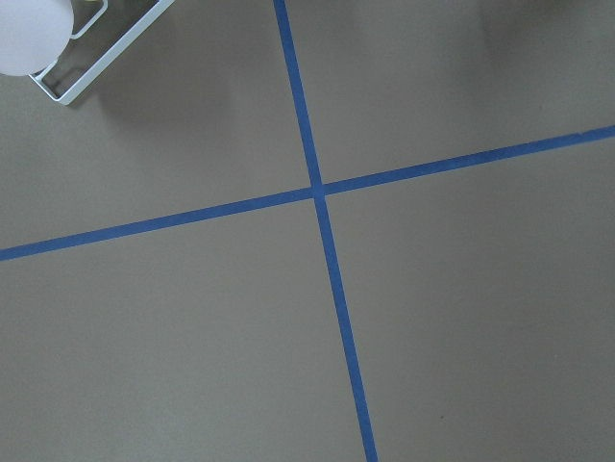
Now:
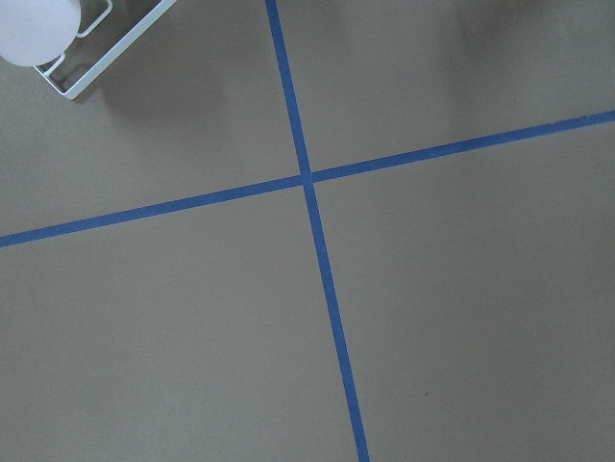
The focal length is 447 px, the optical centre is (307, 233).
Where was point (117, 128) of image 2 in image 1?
[115, 136]
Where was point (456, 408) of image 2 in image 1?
[472, 431]
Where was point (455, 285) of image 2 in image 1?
[474, 304]
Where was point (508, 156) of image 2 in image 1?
[532, 168]
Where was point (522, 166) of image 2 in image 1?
[546, 179]
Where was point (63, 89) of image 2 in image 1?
[57, 95]
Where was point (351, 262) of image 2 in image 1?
[364, 279]
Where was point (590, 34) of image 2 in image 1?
out of view
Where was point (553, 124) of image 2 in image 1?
[580, 134]
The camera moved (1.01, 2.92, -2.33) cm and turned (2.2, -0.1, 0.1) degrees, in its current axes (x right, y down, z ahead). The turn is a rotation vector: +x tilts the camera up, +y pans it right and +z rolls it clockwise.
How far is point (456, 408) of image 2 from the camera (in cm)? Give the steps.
In image 1: (472, 431)
Lens distortion: small
Without the rotation = (472, 431) rotated by (-2.2, 0.1, -0.1) degrees = (476, 452)
Shift in y = 452 − 408 = 44 px
Pixels from centre = 452 − 233 = 219 px
Depth = (focal length × move down − pixels from centre × move ahead) / shift = (447 × 2.92 − 219 × (-2.33)) / 44 = (1305.24 − (-510.27)) / 44 = 1815.51 / 44 = 41.3 cm
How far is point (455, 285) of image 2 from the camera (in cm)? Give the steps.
In image 1: (474, 304)
Lens distortion: small
Without the rotation = (474, 304) rotated by (-2.2, 0.1, -0.1) degrees = (476, 321)
Shift in y = 321 − 285 = 36 px
Pixels from centre = 321 − 233 = 88 px
Depth = (focal length × move down − pixels from centre × move ahead) / shift = (447 × 2.92 − 88 × (-2.33)) / 36 = (1305.24 − (-205.04)) / 36 = 1510.28 / 36 = 42.0 cm
